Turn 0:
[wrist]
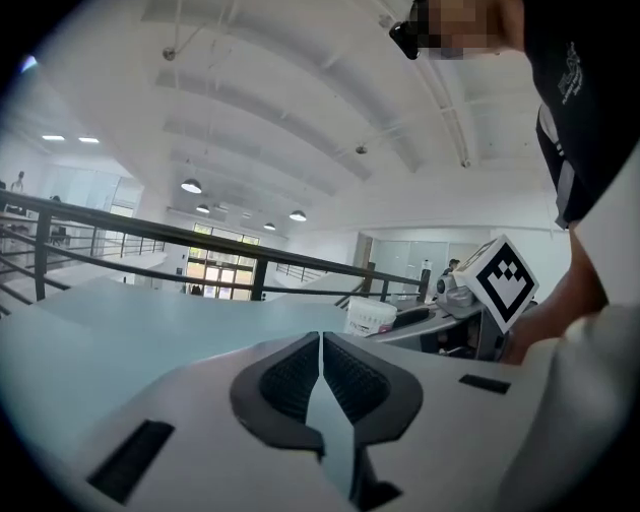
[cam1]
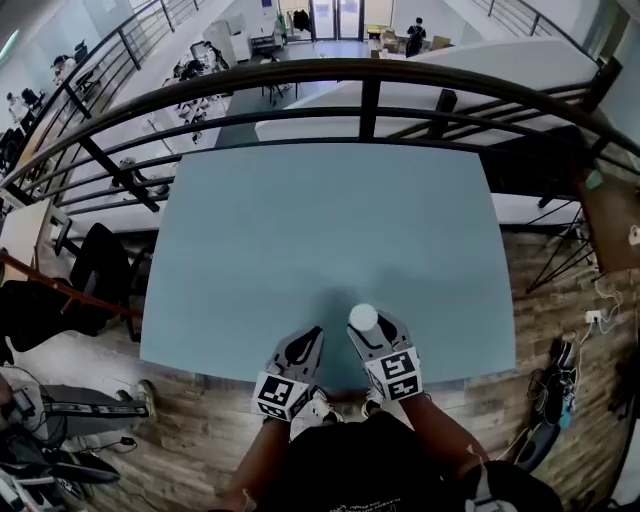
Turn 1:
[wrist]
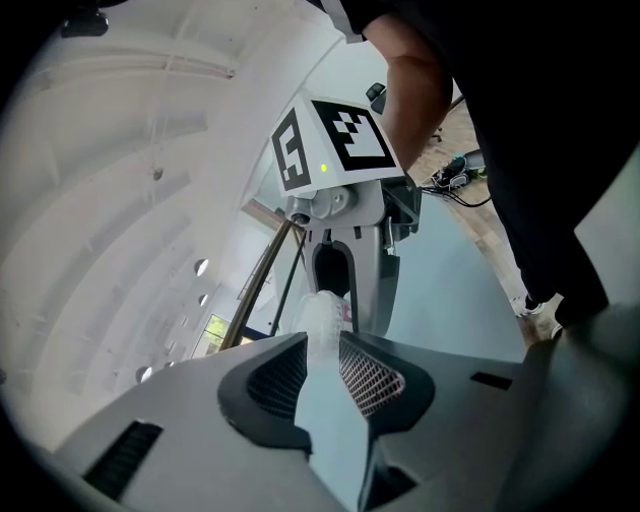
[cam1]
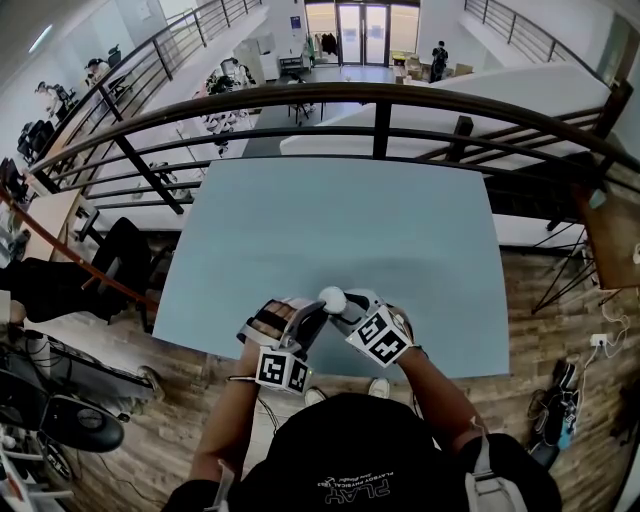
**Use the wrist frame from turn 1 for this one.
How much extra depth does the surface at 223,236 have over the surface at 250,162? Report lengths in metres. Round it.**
~1.3 meters

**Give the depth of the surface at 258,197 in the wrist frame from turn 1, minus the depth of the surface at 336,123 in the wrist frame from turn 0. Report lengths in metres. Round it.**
2.3 meters

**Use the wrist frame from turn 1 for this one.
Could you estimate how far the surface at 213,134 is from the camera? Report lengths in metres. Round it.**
~2.3 meters

